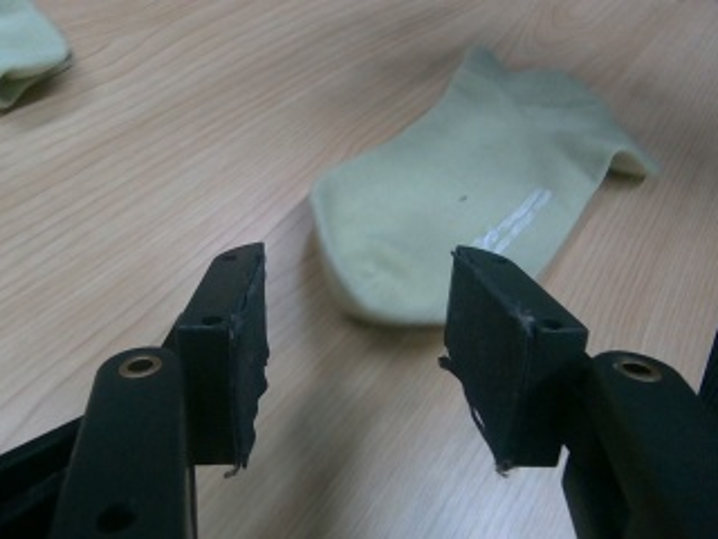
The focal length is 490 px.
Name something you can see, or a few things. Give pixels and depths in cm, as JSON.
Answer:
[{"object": "sock", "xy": [465, 192], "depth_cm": 19.0}]

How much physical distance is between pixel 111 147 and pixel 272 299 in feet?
0.282

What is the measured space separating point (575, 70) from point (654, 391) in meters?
0.255

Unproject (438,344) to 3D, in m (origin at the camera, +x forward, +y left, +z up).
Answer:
(0.150, -0.024, -0.023)

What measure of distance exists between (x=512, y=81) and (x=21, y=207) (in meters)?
0.213

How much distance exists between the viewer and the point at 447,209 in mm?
182

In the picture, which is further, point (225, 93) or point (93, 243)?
point (225, 93)

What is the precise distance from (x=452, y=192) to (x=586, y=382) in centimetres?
12.5

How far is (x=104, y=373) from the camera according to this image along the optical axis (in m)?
0.066

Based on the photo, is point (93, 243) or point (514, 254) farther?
point (514, 254)

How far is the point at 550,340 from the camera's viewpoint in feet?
0.242

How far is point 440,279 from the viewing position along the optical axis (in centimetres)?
16.1

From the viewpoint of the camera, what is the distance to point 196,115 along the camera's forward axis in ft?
0.617

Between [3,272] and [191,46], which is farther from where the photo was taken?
[191,46]

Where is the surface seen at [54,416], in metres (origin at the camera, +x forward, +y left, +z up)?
(0.112, 0.075, -0.036)

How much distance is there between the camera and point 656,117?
0.857 ft

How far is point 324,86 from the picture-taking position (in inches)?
8.56

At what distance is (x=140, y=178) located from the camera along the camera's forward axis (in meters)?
0.163
